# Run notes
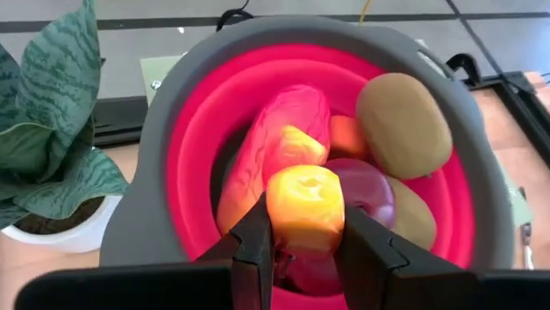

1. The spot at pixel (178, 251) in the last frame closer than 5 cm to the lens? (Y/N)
N
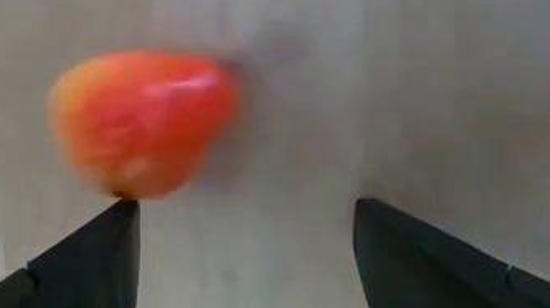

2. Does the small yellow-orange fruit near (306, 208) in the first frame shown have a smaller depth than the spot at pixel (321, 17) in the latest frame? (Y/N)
Y
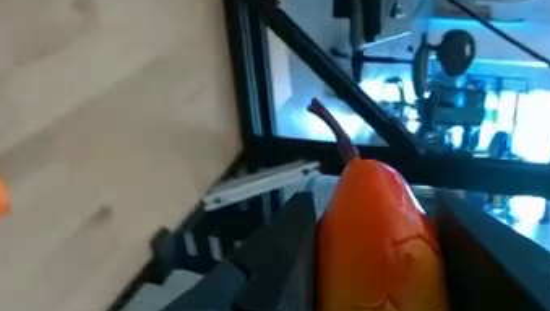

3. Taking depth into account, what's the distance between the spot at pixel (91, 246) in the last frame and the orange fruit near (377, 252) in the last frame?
42.3 cm
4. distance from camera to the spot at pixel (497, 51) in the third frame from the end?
230.7 cm
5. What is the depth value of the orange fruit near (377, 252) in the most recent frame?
9.1 cm
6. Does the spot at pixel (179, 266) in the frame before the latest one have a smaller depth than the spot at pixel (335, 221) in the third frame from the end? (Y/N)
N
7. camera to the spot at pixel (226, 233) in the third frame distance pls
81.7 cm
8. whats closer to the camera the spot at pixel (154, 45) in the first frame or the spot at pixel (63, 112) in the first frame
the spot at pixel (63, 112) in the first frame
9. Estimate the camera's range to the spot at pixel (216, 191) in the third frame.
65.5 cm
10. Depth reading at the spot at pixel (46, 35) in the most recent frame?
39.4 cm
